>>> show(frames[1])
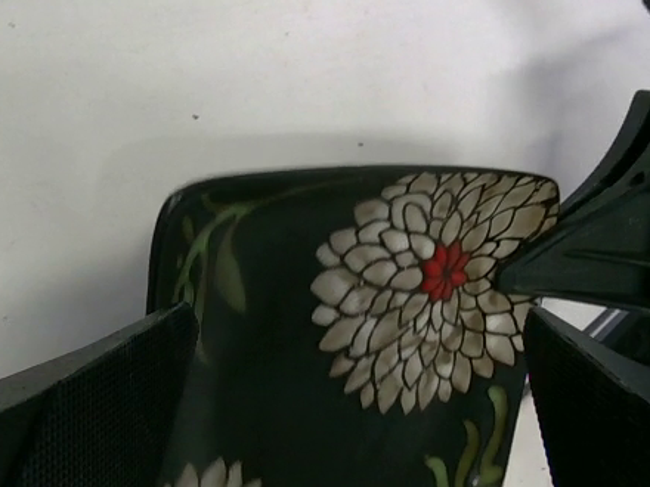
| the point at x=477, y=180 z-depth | 23.9 cm. |
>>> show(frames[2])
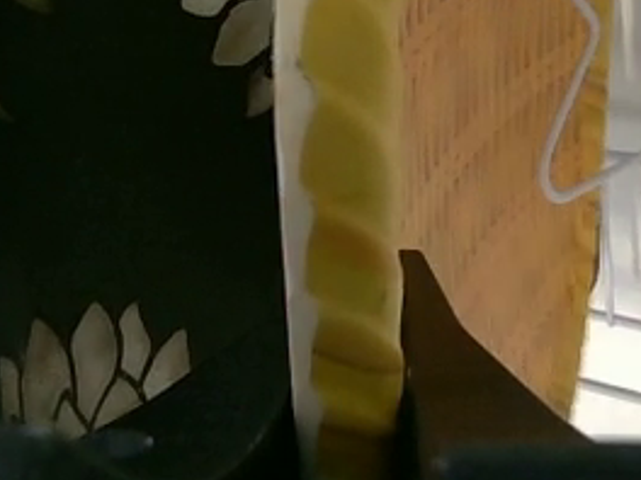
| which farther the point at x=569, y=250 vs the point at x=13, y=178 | The point at x=569, y=250. |
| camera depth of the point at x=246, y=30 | 19.4 cm. |
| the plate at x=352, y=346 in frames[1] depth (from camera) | 23.9 cm. |
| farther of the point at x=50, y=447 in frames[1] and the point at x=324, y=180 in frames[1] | The point at x=324, y=180 in frames[1]. |
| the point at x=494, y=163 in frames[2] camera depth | 21.3 cm. |
